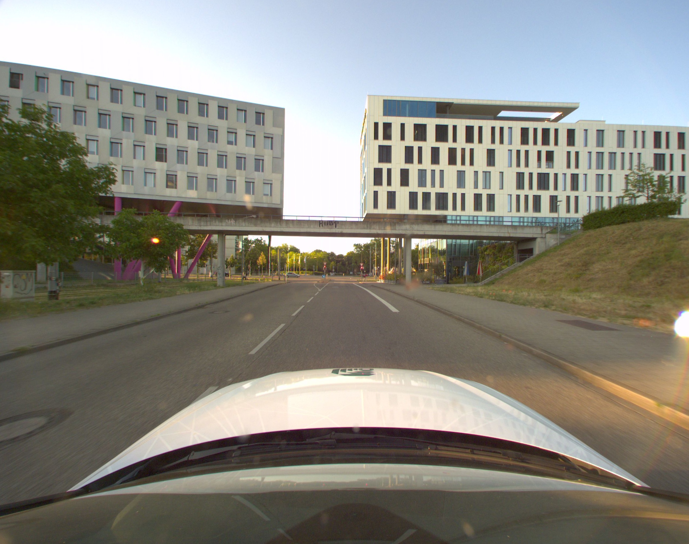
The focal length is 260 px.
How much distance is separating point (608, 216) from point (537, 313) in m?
23.3

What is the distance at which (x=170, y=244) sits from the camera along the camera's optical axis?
17766 mm

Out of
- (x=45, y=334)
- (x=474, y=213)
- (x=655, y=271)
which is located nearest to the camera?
(x=45, y=334)

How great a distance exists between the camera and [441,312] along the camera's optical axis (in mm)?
9166

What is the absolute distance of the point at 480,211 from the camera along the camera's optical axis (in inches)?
1552

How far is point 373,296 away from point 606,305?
1024cm

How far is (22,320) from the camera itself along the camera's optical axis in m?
7.55

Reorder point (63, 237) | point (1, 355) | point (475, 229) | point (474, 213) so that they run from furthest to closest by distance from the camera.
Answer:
point (474, 213)
point (475, 229)
point (63, 237)
point (1, 355)

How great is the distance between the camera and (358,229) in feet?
89.0

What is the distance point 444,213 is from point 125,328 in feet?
129

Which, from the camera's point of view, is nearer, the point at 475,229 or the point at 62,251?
the point at 62,251

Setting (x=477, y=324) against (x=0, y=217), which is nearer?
(x=477, y=324)

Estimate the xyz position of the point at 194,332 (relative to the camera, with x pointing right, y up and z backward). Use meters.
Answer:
(-4.04, -1.60, -6.75)

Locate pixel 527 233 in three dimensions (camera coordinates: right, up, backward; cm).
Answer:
(1935, 401, -2796)

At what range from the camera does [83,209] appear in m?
10.1

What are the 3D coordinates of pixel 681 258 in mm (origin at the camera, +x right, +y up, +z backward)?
(18045, 660, -13982)

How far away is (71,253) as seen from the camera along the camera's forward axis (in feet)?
37.0

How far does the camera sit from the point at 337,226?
2707 centimetres

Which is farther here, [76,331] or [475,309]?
[475,309]

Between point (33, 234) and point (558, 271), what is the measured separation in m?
28.5

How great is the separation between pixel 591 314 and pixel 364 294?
12.3 m

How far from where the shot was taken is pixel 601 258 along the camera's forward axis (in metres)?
18.1

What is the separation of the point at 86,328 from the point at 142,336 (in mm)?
1979
